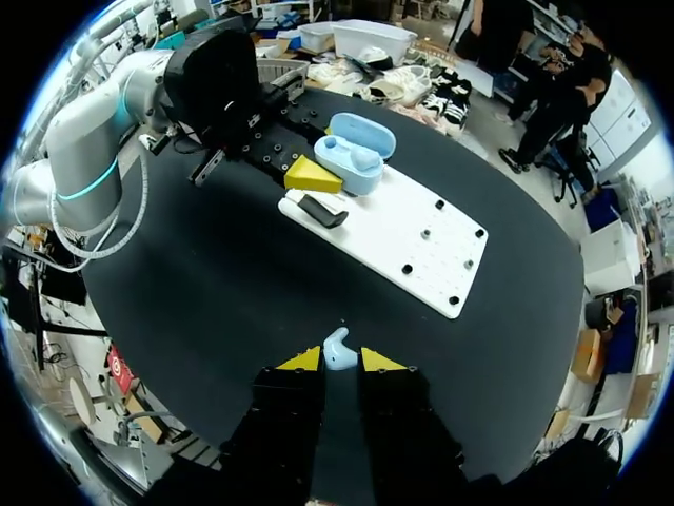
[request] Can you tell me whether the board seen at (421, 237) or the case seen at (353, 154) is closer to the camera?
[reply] The case.
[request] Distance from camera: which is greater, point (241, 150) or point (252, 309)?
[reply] Point (252, 309).
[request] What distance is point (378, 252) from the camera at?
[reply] 29.1cm.
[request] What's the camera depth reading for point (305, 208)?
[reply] 27.6cm.
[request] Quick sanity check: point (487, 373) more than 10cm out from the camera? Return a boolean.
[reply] True
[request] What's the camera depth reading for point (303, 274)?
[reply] 28.7cm.
